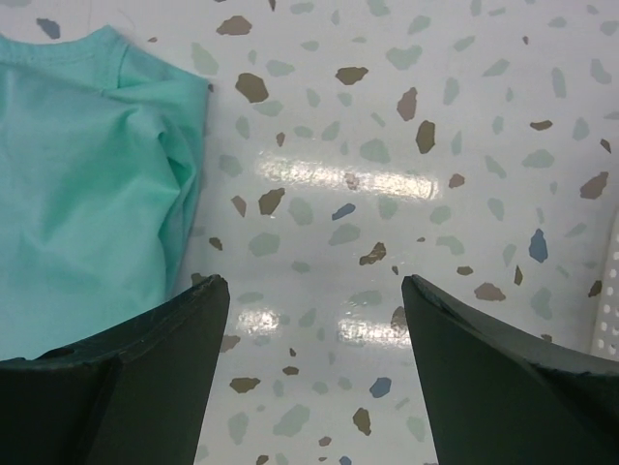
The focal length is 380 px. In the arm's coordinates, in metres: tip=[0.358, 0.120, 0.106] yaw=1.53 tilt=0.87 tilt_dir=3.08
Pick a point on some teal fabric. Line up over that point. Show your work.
Teal fabric: pixel (102, 121)
Spot straight below the gripper: (311, 265)
Error right in the picture ≈ -0.106 m
Error up in the picture ≈ 0.076 m
Picture right, in the arm's axes = (cos(yaw), sin(yaw)) = (cos(1.53), sin(1.53)) = (0.041, 0.999)
Picture up, in the arm's axes = (-sin(yaw), cos(yaw)) = (-0.999, 0.041)
Move = error right · picture right + error up · picture up = -0.106 · (0.041, 0.999) + 0.076 · (-0.999, 0.041) = (-0.080, -0.103) m
Goal = tip + move = (0.358, 0.120) + (-0.080, -0.103) = (0.278, 0.017) m
Distance to move = √((-0.080)² + (-0.103)²) = 0.130 m
Lined up already (within 0.02 m)? 0.130 ≥ 0.02, so no
